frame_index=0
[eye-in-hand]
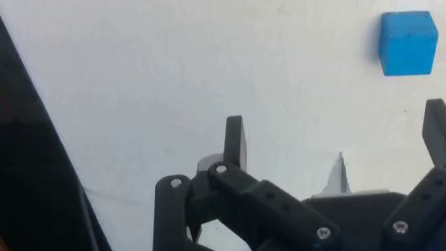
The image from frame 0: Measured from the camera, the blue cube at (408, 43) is 53 centimeters away.
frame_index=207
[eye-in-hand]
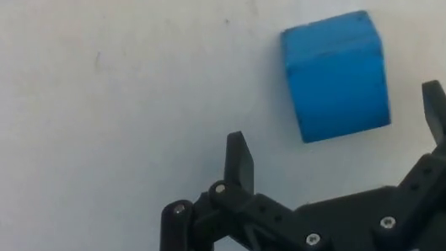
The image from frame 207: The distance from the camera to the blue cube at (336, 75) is 26 centimeters.
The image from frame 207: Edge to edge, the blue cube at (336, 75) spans 5 centimeters.
